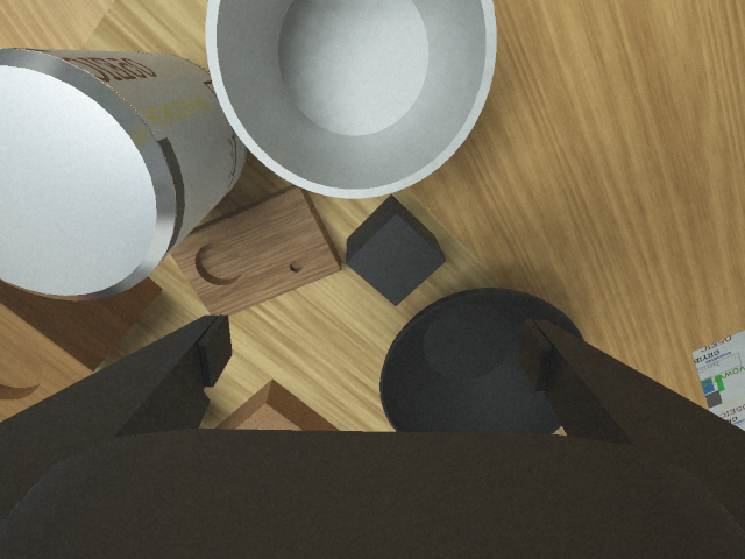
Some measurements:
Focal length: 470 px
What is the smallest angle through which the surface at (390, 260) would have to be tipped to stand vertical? 90°
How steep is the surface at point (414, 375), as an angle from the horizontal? 48°
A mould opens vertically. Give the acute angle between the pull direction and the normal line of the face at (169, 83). 90°
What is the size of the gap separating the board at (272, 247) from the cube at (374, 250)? 0.8 centimeters
